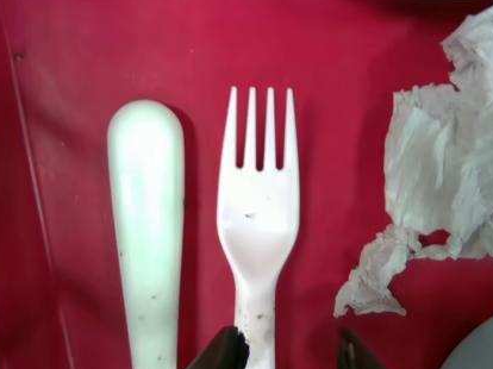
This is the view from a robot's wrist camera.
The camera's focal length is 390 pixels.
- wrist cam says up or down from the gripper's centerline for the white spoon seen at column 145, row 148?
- Up.
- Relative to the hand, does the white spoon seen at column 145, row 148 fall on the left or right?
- Left.
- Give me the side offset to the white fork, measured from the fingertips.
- Left: 9 millimetres.
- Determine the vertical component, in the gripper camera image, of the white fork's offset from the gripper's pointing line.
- Up: 23 millimetres.
